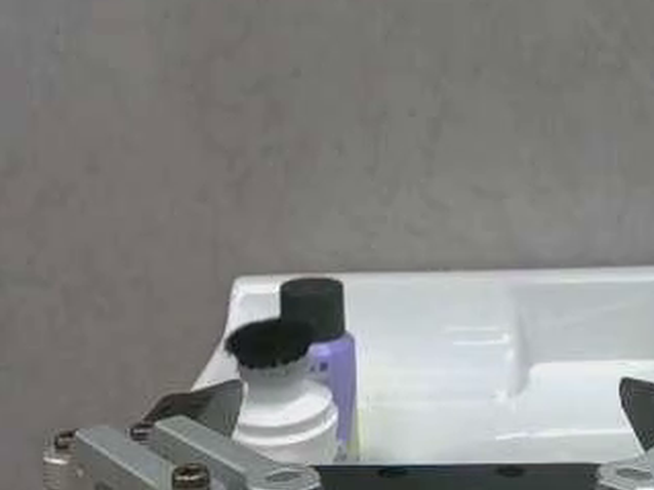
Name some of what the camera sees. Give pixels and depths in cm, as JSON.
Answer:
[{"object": "lilac bottle", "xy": [335, 359], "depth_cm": 41.1}, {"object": "white bottle", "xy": [281, 409], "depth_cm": 27.6}]

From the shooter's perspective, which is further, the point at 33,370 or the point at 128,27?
the point at 33,370

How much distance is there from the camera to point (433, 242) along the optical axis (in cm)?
61.3

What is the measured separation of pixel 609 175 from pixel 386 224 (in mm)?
172

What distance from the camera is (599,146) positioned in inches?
22.90

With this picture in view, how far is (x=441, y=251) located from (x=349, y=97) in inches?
5.36

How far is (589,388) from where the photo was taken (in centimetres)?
55.8

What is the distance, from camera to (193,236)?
63.2 centimetres

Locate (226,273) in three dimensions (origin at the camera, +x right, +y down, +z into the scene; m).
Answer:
(-0.077, 0.022, 0.637)

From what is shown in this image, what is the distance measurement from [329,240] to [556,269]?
17.5 cm

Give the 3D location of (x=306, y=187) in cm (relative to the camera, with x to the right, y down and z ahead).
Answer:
(-1.5, -4.4, 61.2)

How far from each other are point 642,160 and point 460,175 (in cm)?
13.6

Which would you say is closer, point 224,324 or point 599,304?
point 599,304

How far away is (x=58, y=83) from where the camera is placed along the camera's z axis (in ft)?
2.010

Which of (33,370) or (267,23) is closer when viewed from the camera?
(267,23)

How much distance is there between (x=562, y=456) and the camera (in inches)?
19.37

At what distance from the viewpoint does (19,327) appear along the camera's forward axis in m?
0.668

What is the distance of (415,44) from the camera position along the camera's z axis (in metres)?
0.577
